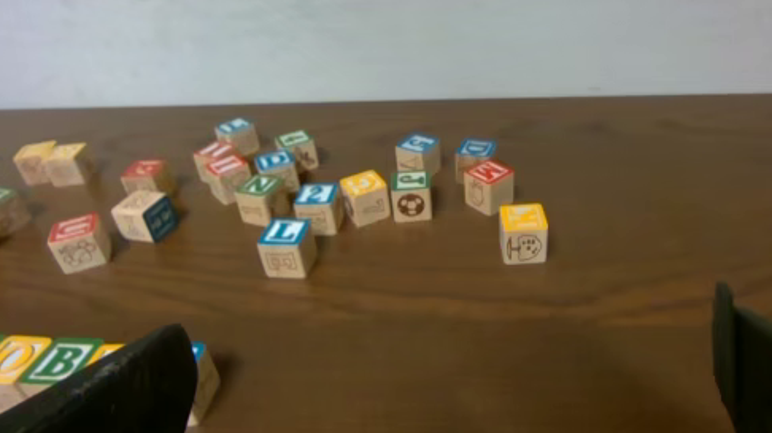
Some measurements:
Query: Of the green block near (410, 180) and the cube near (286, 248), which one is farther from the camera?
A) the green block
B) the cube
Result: A
